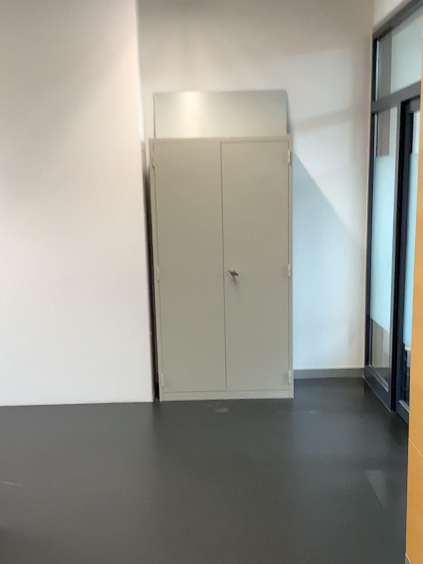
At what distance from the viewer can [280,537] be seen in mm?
3184

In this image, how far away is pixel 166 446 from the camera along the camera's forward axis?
4.36 meters

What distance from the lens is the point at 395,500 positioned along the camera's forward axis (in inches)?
138

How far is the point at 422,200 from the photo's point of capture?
2.61 m

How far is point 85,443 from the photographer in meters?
4.43

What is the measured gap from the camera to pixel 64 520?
3387 mm

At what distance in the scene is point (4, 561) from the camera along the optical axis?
301 centimetres

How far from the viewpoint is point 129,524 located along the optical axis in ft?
11.0

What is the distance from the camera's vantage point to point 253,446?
14.2 feet
